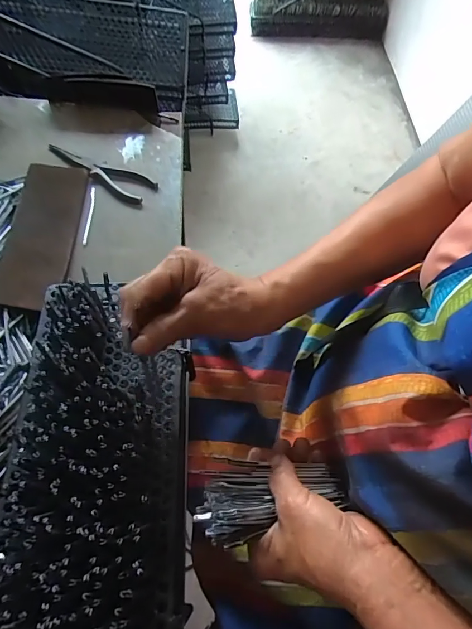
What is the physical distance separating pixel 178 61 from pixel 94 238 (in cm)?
40.9

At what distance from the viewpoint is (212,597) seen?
43.5 centimetres

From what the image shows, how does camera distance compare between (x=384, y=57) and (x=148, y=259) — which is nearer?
(x=148, y=259)

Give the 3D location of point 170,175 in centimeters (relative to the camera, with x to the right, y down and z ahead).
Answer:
(-10.3, -21.9, 63.7)

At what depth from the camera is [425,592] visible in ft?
0.796

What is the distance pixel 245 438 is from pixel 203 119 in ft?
4.061

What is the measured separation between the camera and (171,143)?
669 mm

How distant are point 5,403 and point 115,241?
10.06 inches

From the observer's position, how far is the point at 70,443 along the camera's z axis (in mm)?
314

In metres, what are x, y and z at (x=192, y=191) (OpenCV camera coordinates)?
(-0.142, -0.399, 1.314)

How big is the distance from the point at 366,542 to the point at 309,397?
16.4 cm

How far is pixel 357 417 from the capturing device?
29.6cm

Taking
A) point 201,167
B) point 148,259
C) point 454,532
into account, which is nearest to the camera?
point 454,532

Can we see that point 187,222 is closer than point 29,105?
No

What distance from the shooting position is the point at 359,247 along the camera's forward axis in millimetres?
338

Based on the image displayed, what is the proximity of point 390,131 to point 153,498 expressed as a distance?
1592mm

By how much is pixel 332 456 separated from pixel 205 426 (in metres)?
0.193

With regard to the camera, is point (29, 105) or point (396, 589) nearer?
point (396, 589)

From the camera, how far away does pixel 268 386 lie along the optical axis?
0.445 meters

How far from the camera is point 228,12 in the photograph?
3.698ft

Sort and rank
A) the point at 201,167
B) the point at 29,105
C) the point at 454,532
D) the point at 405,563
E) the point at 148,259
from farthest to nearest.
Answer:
1. the point at 201,167
2. the point at 29,105
3. the point at 148,259
4. the point at 405,563
5. the point at 454,532

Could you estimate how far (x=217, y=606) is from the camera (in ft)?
1.406

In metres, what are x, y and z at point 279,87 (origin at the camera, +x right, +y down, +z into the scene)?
(0.173, -0.906, 1.618)
